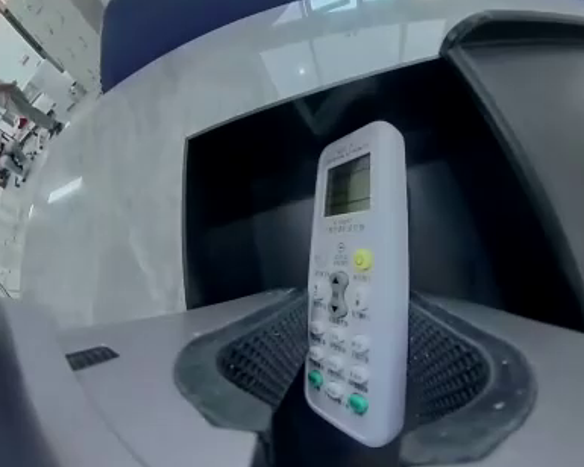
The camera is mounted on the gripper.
Q: Tell me the distance from the viewpoint to the surface at <156, 241>. I need it in millimeters.
A: Depth: 170mm.
Q: Tell me the distance from the viewpoint to the surface at <507, 90>. I need it in millimeters.
A: Depth: 48mm.
Q: Tell me the distance from the viewpoint to the surface at <164, 235>. I need it in millimeters.
A: Depth: 168mm.
Q: Tell me the distance from the viewpoint to the white remote @ <354, 257>. I need it in millimeters.
A: Depth: 101mm.
Q: Tell me the distance from the viewpoint to the surface at <172, 140>. I need it in millimeters.
A: Depth: 190mm.
